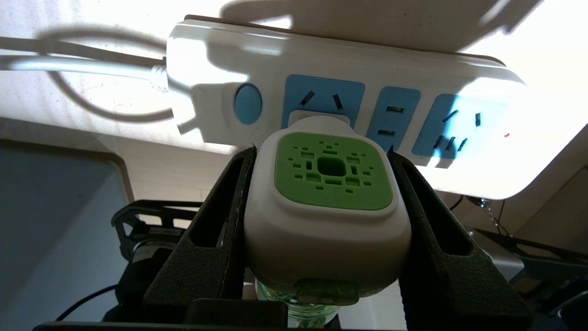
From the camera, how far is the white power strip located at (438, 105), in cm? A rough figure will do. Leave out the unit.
14
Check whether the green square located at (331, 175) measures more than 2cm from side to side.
yes
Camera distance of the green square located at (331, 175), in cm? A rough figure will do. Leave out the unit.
9
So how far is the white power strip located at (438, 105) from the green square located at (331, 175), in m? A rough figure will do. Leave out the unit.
0.08
